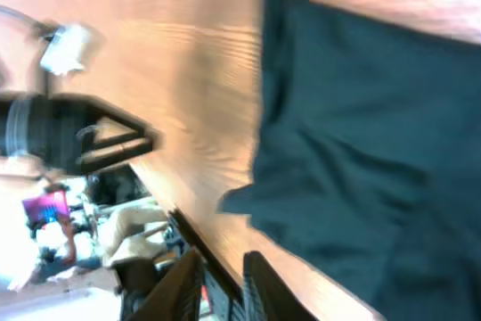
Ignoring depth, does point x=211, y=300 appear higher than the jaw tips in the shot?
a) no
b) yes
a) no
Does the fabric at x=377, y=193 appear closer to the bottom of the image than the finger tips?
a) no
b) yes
a) no
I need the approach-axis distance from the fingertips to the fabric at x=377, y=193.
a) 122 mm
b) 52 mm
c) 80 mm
a) 122 mm
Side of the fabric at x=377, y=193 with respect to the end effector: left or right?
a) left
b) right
b) right
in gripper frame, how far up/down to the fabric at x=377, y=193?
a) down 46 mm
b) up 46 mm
a) down 46 mm
